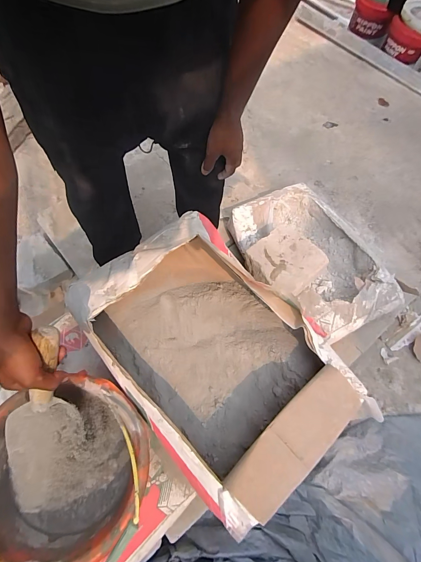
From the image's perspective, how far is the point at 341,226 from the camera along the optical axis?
1.026 metres

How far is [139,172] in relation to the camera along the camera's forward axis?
1212mm

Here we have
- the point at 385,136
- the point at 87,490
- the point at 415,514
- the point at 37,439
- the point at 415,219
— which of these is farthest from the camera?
the point at 385,136

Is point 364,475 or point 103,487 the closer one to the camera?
point 103,487

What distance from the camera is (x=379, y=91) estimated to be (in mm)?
1737

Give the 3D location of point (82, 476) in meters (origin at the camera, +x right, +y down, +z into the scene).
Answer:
(-0.231, 0.354, 0.516)

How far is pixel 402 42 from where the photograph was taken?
1.695 meters

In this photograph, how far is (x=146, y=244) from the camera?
63.4 centimetres

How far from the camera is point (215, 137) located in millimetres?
534

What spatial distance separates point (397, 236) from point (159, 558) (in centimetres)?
144.7

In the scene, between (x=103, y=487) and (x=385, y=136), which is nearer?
(x=103, y=487)

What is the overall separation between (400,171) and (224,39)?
1.380m

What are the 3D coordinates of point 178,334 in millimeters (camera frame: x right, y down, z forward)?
(-71, 119, 640)

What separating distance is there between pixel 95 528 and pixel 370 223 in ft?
4.616

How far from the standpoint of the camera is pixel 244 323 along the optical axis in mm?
671

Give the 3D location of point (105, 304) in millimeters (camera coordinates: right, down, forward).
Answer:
(-212, 47, 574)

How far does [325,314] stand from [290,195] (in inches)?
18.41

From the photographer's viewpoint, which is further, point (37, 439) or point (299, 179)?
point (299, 179)

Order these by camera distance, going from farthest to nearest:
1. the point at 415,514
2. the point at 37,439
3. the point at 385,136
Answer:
the point at 385,136
the point at 415,514
the point at 37,439

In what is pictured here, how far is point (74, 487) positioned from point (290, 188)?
42.87 inches

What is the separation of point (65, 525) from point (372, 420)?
0.973 metres

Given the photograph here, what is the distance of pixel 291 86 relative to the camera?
1.660 m

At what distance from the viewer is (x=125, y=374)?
0.530 m
